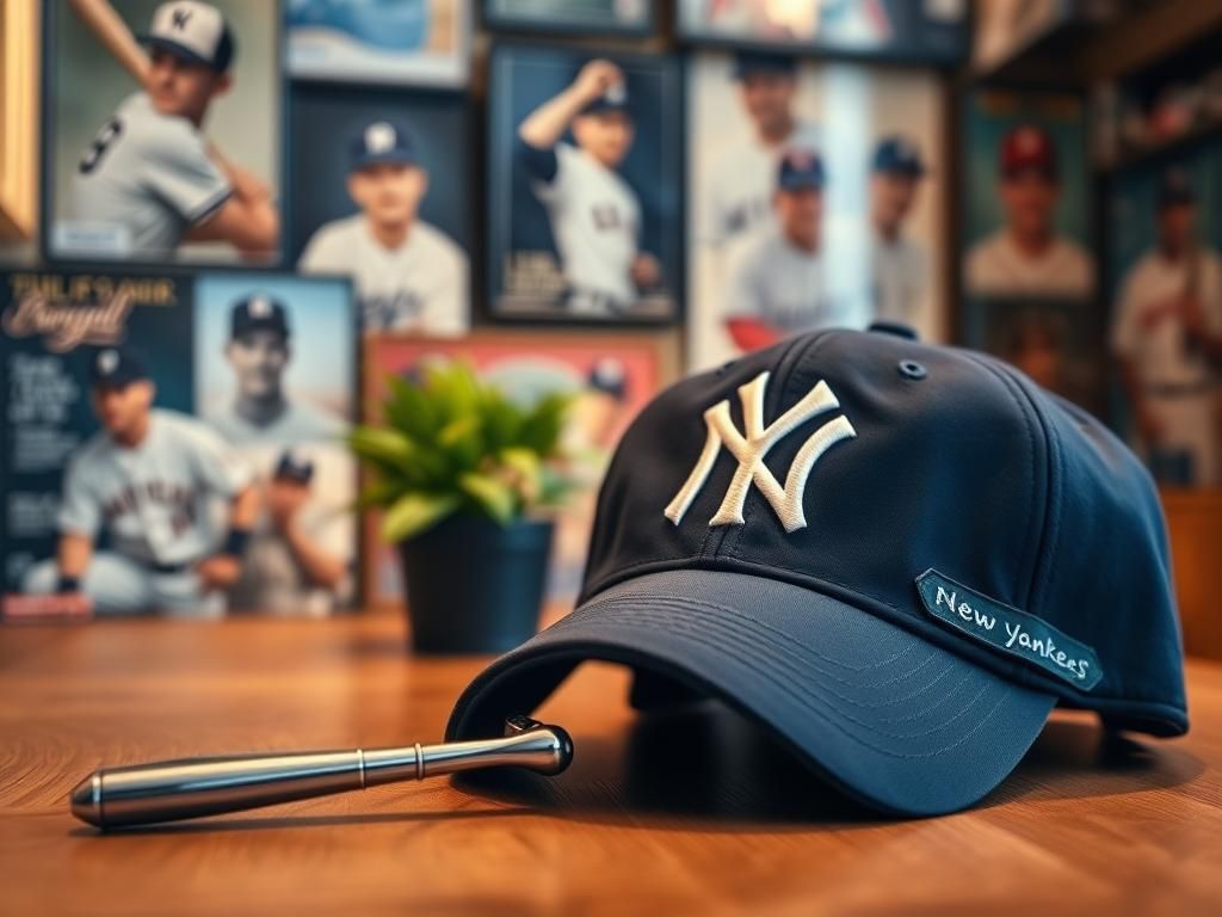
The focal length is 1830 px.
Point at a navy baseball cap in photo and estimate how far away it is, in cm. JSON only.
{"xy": [875, 570], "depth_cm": 65.0}
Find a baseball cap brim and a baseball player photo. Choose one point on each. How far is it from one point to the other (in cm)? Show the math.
Baseball cap brim: pixel (790, 682), depth ≈ 59.4 cm
Baseball player photo: pixel (849, 199), depth ≈ 134.3 cm
Offset across the image ≈ 28.7 cm
Depth offset = 134.3 − 59.4 = 74.9 cm
Total distance = √(offset across the image² + depth offset²) = √(28.7² + 74.9²) = 80.2 cm
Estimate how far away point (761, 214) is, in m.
1.326
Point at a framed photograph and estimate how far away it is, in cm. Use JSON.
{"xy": [285, 429], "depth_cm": 123.4}
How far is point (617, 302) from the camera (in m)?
1.299
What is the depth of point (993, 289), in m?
1.363
